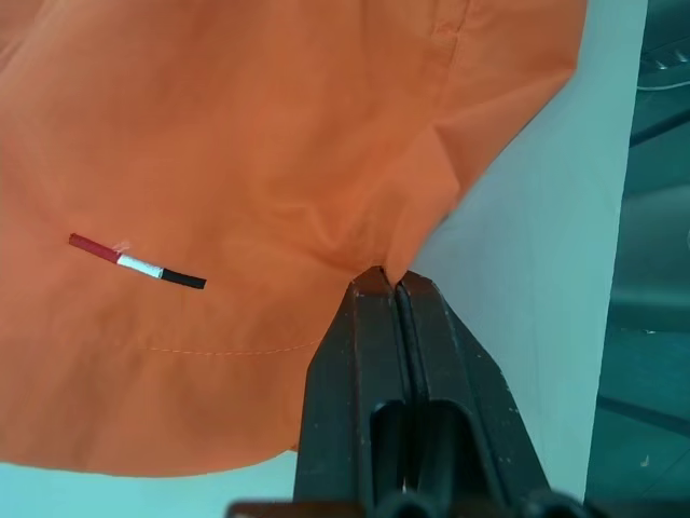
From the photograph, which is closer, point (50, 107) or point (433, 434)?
point (433, 434)

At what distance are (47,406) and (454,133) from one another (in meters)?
0.116

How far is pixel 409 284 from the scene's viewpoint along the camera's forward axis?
81 mm

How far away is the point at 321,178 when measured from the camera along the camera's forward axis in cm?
10.6

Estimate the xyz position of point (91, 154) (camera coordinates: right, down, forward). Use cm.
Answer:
(-6.3, -2.6, 10.5)

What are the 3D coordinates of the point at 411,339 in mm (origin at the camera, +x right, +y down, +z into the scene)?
(10, 13, 69)

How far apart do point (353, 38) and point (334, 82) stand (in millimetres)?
12

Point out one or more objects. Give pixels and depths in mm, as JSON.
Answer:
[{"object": "small tag", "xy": [137, 263], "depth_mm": 106}]

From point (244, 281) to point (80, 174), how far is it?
0.160 ft

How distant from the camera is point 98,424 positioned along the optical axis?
0.331 feet

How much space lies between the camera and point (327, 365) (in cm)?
6.7

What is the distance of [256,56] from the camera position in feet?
0.347

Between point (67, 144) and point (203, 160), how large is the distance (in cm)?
3.3

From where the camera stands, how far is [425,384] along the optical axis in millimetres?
62

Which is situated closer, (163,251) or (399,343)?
(399,343)

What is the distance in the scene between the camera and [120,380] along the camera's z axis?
0.103m

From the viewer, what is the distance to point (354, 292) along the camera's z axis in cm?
7.9
